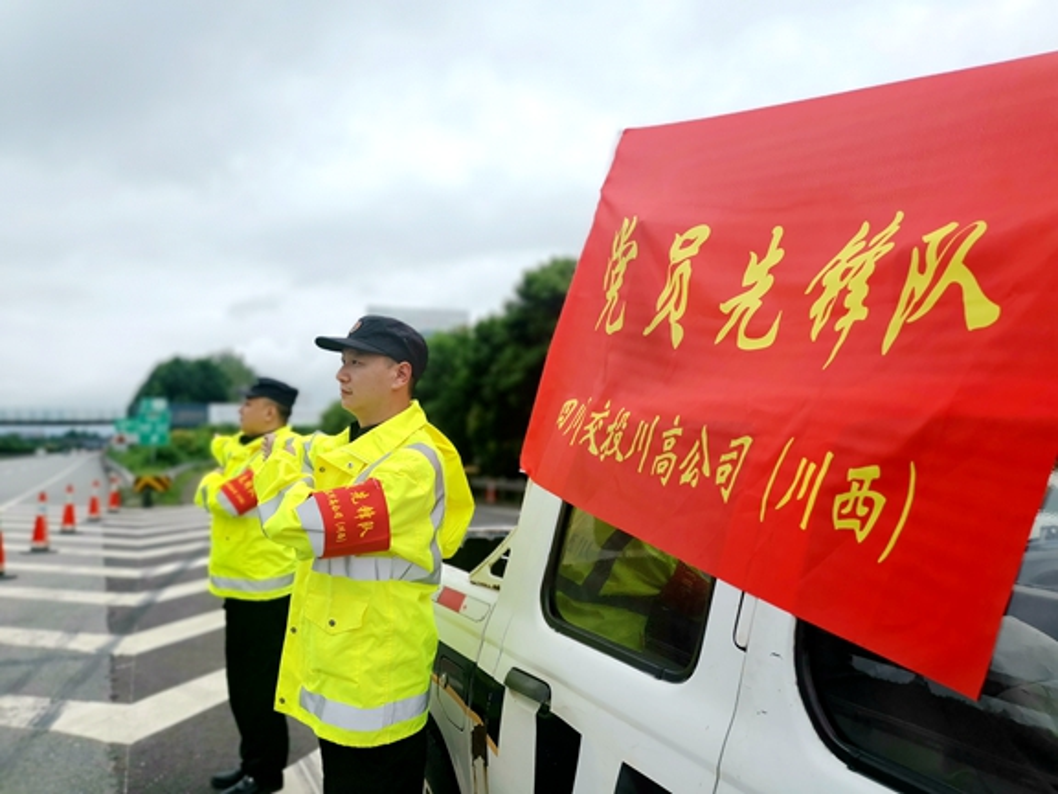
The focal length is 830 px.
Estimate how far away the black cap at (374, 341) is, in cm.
205.0
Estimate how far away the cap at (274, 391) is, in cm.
350.0
